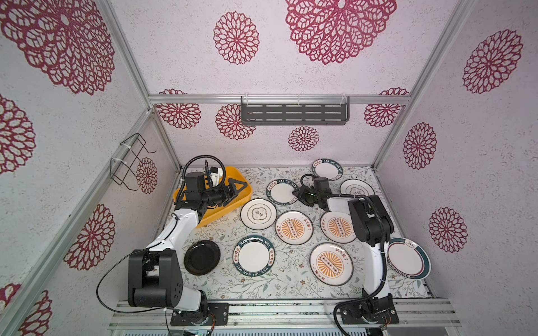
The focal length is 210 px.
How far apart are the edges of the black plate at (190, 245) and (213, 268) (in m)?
0.150
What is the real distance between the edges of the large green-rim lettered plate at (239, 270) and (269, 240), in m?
0.175
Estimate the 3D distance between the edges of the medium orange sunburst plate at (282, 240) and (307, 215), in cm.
17.3
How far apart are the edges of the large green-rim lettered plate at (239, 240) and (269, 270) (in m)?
0.180
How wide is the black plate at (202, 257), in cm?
14.9
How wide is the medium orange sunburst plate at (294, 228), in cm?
17.5
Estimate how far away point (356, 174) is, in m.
1.212
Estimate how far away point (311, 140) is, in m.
1.168
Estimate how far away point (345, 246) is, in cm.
92.7
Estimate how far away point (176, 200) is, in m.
0.681
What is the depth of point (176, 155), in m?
1.222
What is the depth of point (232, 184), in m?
0.745
